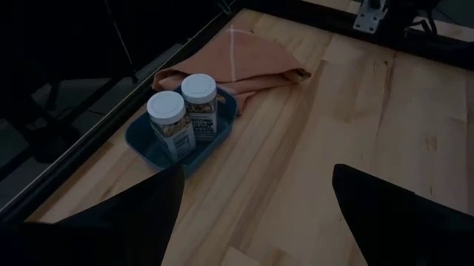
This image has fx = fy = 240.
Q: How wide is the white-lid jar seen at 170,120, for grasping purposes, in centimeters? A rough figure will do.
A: It measures about 5 centimeters.
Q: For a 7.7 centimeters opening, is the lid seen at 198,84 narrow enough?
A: Yes.
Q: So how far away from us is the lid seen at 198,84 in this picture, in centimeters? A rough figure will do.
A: 31 centimeters or so.
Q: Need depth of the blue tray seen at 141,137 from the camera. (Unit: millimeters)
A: Around 349 millimeters.
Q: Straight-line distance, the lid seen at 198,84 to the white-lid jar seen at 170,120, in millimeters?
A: That's roughly 62 millimeters.
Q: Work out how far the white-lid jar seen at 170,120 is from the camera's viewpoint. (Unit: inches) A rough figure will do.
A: Roughly 11 inches.
